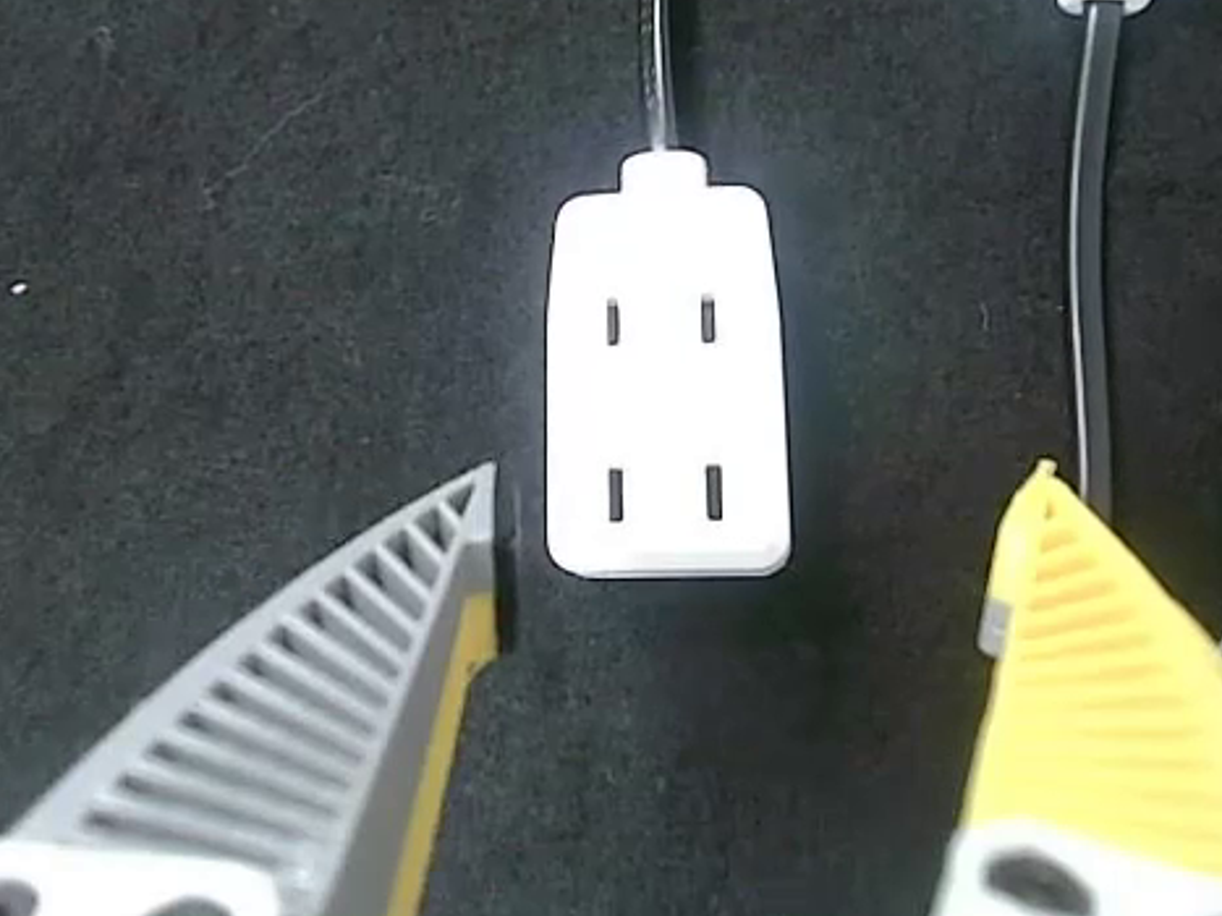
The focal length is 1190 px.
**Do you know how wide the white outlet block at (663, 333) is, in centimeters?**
2.8

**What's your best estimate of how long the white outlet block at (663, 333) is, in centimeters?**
5.5

